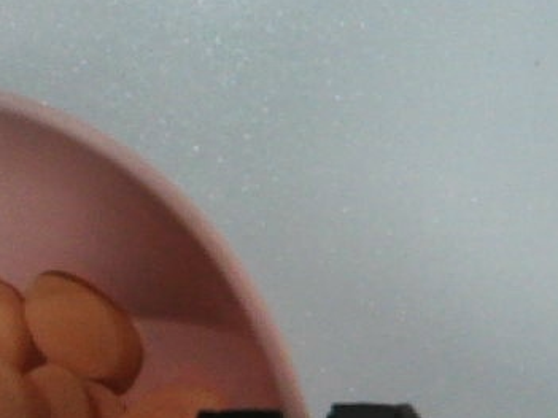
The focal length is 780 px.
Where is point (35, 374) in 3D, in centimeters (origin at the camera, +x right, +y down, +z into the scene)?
(-4.9, 3.3, 15.7)

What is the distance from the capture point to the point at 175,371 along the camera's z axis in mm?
156

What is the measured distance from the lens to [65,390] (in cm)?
15.5

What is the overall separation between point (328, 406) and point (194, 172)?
59 millimetres

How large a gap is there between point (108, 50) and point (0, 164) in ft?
0.192

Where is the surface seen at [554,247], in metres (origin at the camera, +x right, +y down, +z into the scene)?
(0.057, 0.008, 0.163)

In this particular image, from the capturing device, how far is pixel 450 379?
6.27 inches

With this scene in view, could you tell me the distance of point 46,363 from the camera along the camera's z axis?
0.160m

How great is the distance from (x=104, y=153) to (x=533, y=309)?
0.093 metres

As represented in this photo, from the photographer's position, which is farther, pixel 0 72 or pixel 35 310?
pixel 0 72

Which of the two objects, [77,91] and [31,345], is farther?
[77,91]

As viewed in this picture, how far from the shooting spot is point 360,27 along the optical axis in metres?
0.178

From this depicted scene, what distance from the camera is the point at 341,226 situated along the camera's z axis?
0.555 feet

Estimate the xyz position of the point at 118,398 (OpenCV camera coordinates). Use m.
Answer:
(-0.033, 0.039, 0.159)

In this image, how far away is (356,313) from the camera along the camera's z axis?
0.164 m

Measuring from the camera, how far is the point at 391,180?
0.170 metres

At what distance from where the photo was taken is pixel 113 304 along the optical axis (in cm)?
15.7

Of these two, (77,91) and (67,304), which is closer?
(67,304)

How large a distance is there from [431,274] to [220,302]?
4.7cm

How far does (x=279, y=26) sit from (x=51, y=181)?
0.231 ft

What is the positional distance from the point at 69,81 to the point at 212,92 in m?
0.034
